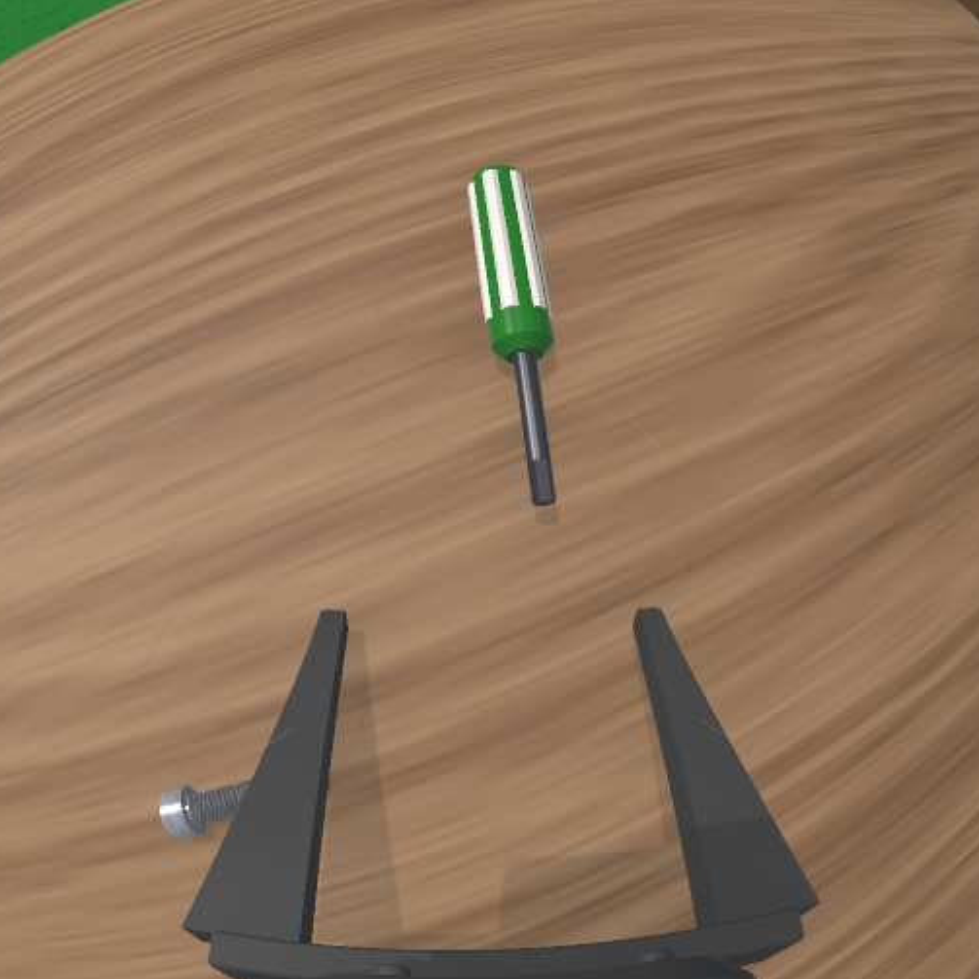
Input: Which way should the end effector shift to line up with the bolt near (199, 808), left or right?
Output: Left.
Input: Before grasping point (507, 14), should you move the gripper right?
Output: Yes.
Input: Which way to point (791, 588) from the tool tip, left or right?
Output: Right.
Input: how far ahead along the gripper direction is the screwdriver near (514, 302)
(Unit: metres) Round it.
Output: 0.05 m.
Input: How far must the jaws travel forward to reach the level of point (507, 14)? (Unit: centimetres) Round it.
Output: 18 cm.
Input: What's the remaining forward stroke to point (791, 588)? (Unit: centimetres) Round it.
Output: 1 cm.
